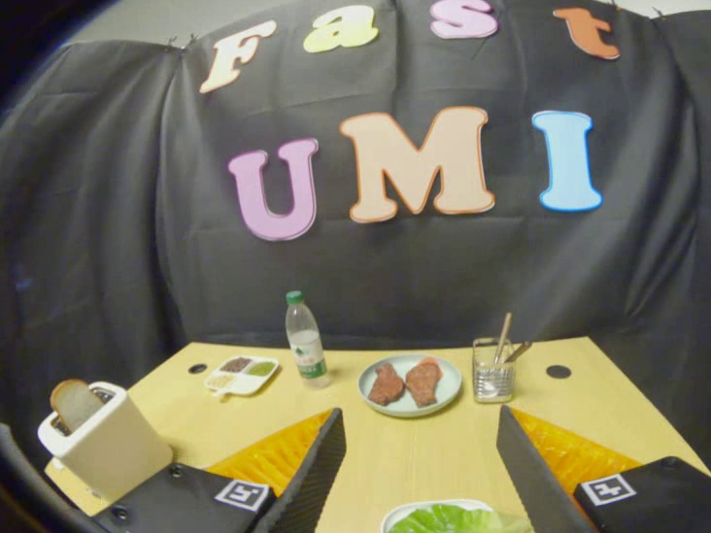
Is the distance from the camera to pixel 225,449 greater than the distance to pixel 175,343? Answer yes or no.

no

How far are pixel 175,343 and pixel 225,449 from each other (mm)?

666 millimetres

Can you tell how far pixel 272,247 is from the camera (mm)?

898 millimetres

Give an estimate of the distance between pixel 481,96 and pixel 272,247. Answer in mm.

729 millimetres

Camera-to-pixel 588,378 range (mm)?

498 millimetres

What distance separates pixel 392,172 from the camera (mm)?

765 millimetres

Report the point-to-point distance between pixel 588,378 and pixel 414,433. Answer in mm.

398 millimetres

